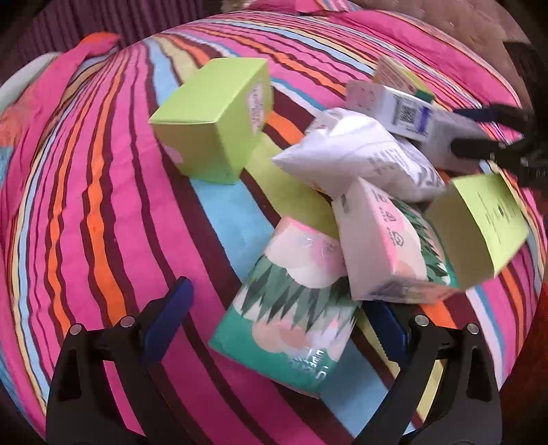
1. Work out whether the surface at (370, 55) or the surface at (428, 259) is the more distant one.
the surface at (370, 55)
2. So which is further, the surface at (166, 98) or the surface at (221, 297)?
the surface at (166, 98)
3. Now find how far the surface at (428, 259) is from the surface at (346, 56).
about 35cm
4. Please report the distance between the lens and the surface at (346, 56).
about 26cm
